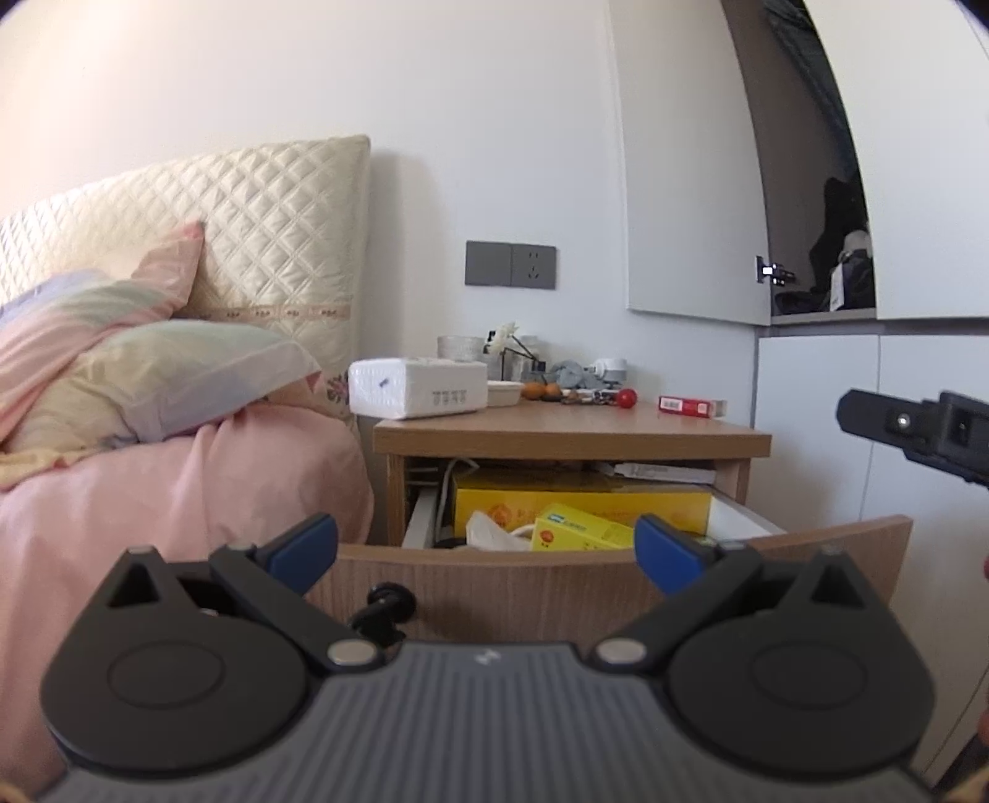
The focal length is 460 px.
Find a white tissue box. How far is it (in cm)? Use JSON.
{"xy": [418, 386], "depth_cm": 44.4}
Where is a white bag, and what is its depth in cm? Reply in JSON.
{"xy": [492, 533], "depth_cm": 37.2}
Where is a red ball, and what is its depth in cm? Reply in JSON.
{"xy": [627, 399], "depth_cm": 64.8}
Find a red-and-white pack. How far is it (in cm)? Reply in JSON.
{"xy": [691, 405], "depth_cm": 57.0}
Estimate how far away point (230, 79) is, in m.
0.72
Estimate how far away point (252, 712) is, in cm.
4.2
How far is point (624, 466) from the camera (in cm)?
48.1
